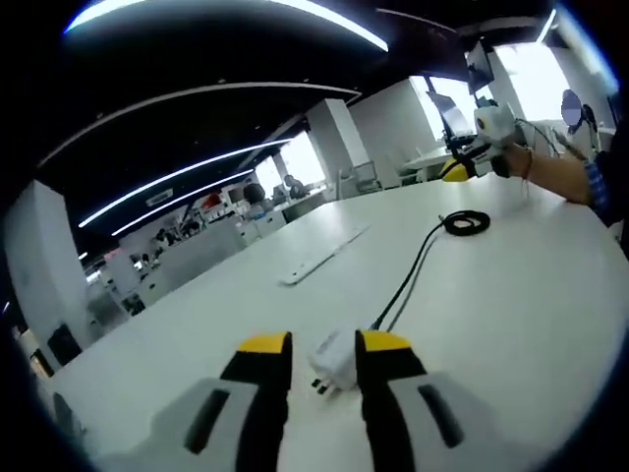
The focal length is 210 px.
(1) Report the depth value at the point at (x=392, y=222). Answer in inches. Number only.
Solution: 19.6
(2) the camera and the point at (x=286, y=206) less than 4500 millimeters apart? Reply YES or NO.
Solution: YES
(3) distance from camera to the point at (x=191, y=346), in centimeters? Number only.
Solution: 27.5
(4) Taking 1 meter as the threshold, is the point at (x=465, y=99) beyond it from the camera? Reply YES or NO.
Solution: YES
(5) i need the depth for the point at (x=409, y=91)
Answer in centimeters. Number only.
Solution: 368.3
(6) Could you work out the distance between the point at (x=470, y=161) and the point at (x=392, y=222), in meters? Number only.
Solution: 0.256
